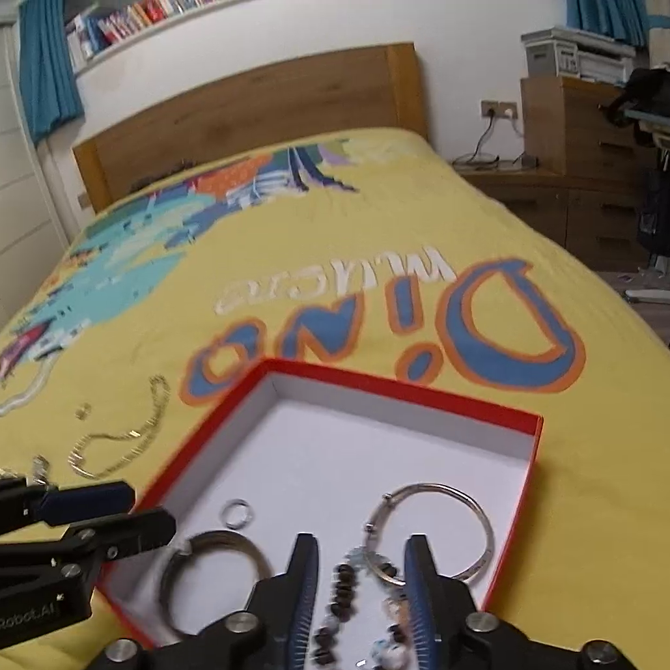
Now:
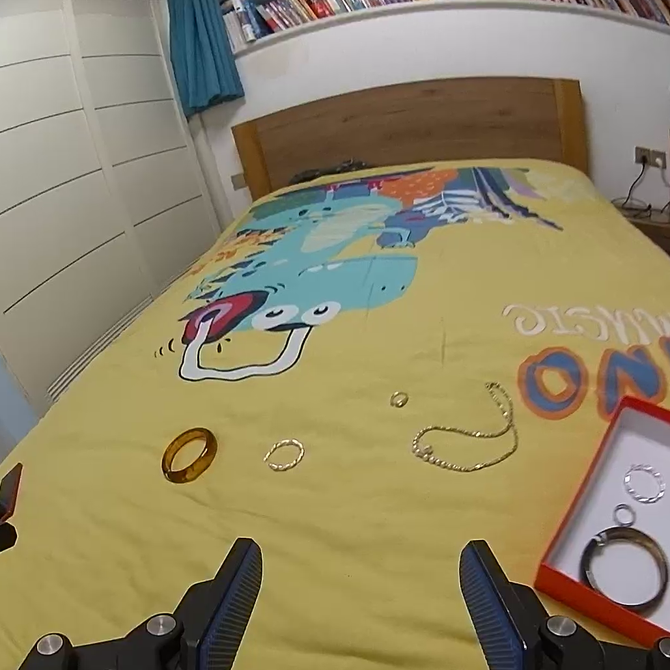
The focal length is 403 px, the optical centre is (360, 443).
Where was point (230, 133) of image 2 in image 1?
[72, 154]
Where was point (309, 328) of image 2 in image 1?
[61, 351]
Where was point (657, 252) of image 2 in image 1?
[466, 193]
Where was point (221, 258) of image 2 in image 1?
[48, 286]
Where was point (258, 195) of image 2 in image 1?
[98, 213]
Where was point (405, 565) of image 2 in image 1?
hidden
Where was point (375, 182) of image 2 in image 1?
[194, 181]
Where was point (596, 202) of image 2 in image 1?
[418, 158]
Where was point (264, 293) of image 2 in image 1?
[52, 320]
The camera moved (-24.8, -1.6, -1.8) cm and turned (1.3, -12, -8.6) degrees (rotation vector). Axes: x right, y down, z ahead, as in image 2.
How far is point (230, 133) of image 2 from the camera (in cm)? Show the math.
Match in image 1: (72, 154)
Lens distortion: too large to triangulate
Estimated depth ~ 146.7 cm
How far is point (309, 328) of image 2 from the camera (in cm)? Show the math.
Match in image 1: (61, 351)
Lens distortion: too large to triangulate
Estimated depth ~ 58.3 cm
